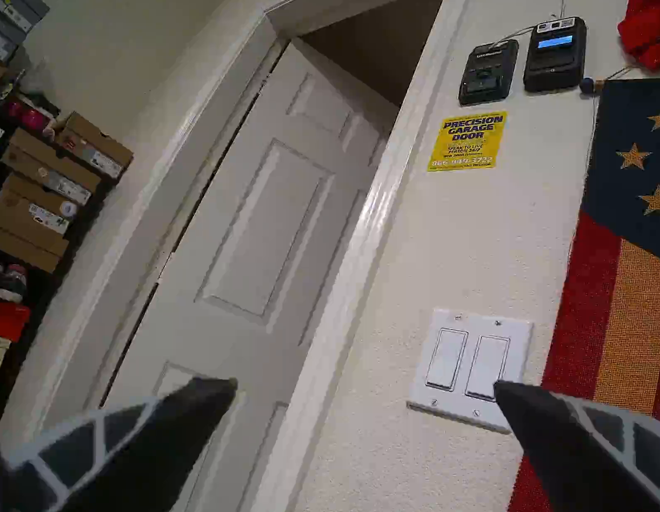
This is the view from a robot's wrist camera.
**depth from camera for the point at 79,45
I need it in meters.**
1.483 meters

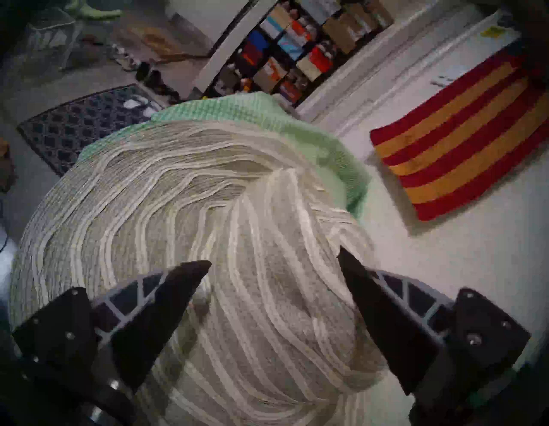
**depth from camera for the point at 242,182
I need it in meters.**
0.244 meters

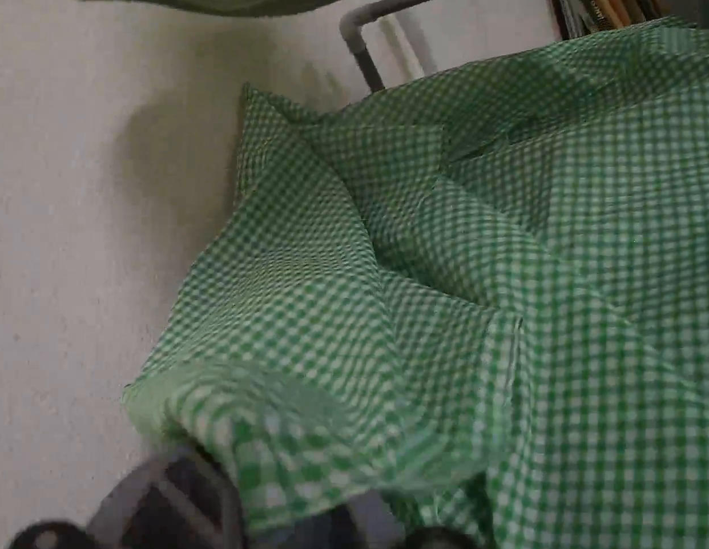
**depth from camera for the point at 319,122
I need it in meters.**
0.399 meters

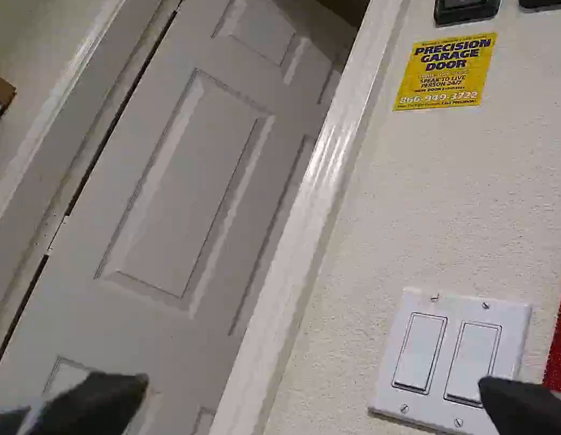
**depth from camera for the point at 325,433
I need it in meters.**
0.438 meters

